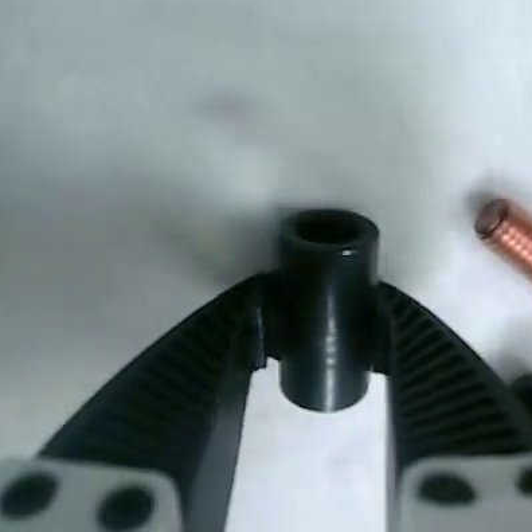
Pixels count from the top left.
Q: What length does the black sleeve have?
A: 1.6 inches
Q: How wide is the black sleeve where the fingers would close on it?
A: 0.7 inches
Q: How far is the black sleeve at pixel [327, 257] away from the white table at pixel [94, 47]?
A: 2.1 inches
